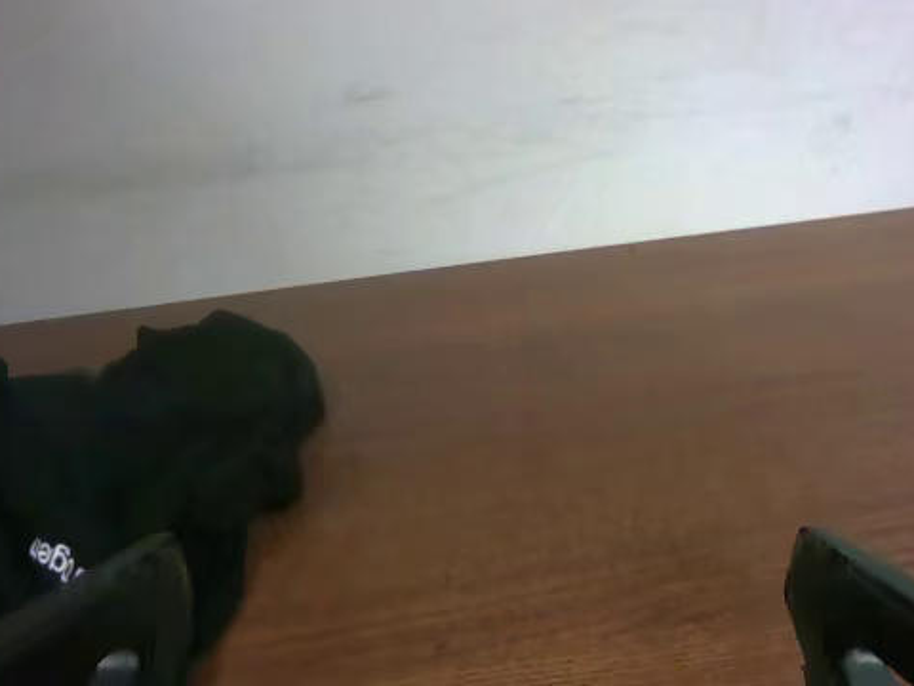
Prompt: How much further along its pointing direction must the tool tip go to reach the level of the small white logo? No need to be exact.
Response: 0.12 m

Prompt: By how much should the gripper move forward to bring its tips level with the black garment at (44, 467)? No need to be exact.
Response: 0.15 m

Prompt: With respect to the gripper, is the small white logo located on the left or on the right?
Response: left

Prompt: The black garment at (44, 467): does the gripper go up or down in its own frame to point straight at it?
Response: down

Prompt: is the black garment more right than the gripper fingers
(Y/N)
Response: N

